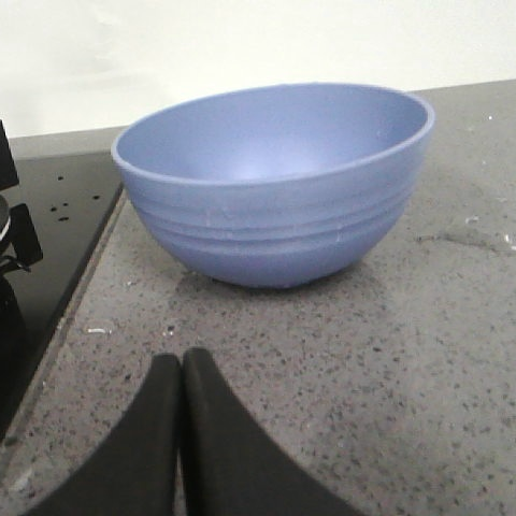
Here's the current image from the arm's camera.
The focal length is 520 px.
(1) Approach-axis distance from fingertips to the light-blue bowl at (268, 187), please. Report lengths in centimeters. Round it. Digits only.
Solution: 9
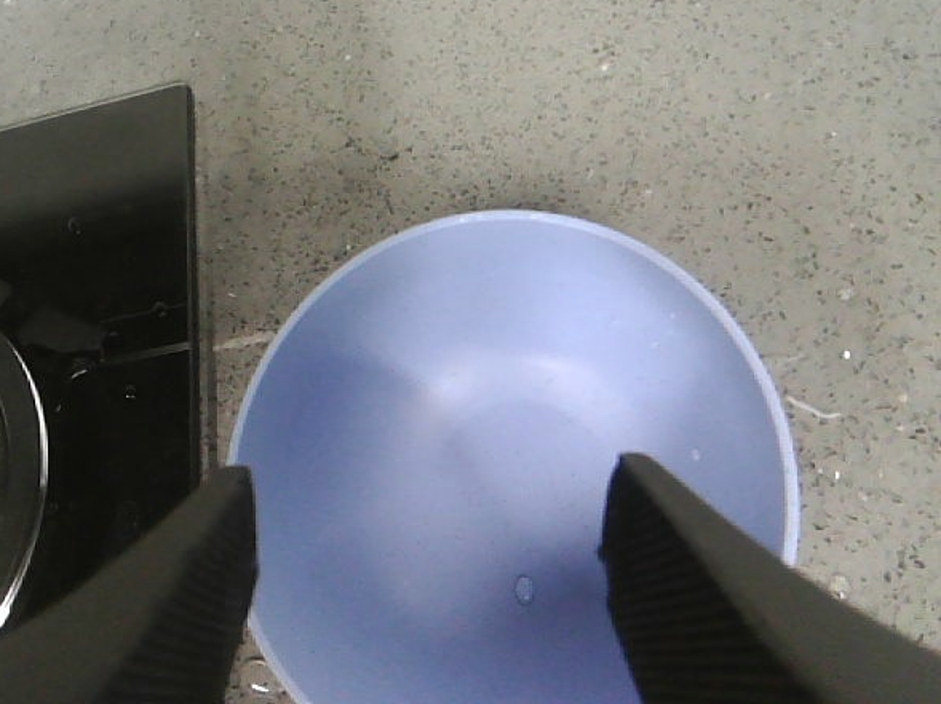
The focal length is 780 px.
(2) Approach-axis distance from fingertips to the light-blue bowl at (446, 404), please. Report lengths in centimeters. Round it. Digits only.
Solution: 15
